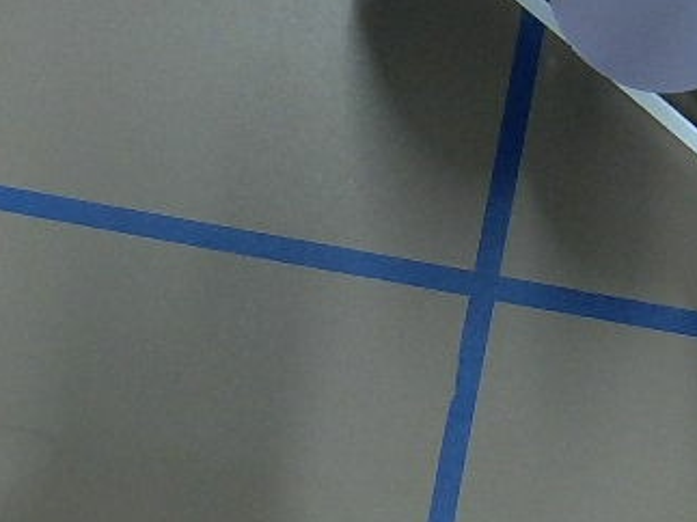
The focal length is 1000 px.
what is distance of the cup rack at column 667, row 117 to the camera That's 399 millimetres.
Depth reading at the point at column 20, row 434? The camera is 386 millimetres from the point at column 20, row 434.
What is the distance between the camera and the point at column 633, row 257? It's roughly 397 millimetres from the lens.
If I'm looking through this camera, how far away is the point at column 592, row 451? I'd say 385 millimetres.
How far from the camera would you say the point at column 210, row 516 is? 381 millimetres.
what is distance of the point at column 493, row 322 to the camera Maybe 393 millimetres.
